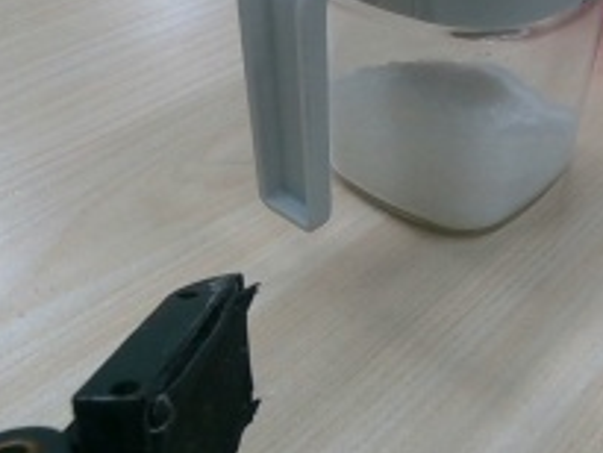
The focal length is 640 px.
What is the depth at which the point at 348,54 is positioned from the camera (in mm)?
178

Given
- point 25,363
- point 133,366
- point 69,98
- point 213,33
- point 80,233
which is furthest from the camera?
point 213,33

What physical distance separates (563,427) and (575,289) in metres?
0.05

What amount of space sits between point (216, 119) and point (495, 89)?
12.6 cm

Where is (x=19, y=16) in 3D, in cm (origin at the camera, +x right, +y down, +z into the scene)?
(-13.6, -10.3, 34.6)

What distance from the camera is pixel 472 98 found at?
163 millimetres

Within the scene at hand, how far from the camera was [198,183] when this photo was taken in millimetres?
227

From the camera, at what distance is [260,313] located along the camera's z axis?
0.18 m

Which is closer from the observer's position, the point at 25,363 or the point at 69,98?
the point at 25,363

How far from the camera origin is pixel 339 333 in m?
0.17

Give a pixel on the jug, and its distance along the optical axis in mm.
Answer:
[427,63], 162 mm

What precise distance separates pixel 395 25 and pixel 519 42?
0.101ft

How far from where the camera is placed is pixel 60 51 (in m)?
0.31

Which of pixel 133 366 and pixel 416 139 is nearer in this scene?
pixel 133 366

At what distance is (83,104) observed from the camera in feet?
0.90

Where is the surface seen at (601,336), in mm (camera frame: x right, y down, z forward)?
(80, 29, 158)

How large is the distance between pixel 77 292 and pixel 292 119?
0.09 metres

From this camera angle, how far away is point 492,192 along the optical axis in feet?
0.60
